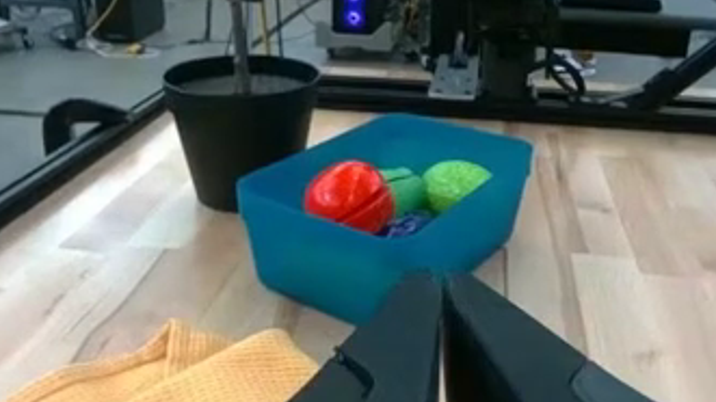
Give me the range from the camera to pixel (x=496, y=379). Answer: 0.073 metres
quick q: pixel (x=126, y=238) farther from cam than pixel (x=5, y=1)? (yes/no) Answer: No
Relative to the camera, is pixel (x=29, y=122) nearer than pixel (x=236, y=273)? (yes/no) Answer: No
